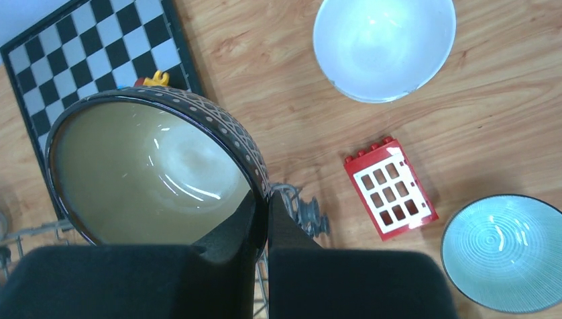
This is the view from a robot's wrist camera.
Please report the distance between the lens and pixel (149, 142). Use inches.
6.6 inches
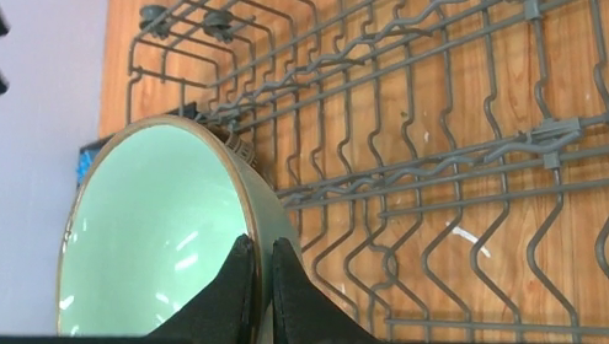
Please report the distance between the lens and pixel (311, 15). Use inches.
17.8 inches
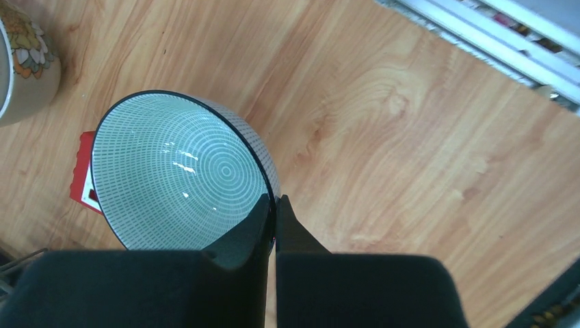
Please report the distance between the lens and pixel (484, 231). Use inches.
8.5 inches
